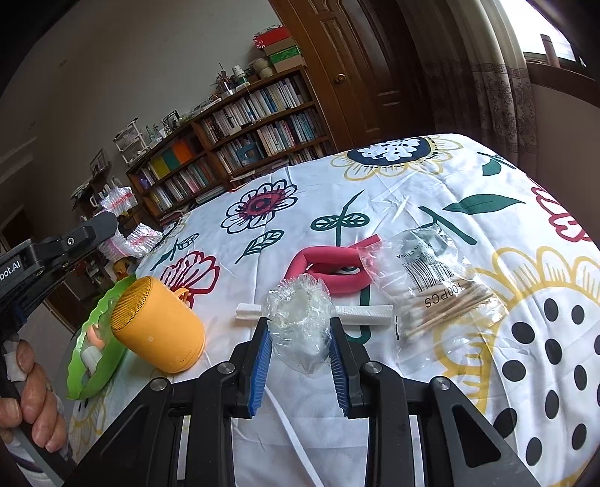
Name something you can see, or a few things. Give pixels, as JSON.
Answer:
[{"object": "clear crumpled plastic bag", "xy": [300, 318]}]

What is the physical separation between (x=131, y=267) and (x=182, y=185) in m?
1.350

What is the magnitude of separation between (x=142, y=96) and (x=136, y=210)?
1.003 metres

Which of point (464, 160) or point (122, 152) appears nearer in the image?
point (464, 160)

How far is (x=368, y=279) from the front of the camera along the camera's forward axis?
0.178m

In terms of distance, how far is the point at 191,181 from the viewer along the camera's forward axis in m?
1.581

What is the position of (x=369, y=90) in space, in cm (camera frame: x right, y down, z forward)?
(47.5, -121.2, 122.4)

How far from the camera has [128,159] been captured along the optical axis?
1385 mm

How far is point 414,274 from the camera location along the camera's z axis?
14.3cm

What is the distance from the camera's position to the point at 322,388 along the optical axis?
0.139 metres

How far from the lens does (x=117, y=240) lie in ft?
0.411

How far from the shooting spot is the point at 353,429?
11.1 cm

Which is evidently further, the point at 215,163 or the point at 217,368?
the point at 215,163

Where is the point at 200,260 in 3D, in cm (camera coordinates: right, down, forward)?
(-15.3, -0.5, 32.4)

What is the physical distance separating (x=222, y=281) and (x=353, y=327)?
169 mm

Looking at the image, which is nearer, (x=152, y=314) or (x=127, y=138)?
(x=152, y=314)

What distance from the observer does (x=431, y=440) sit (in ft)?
0.151

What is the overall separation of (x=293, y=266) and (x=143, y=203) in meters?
2.053
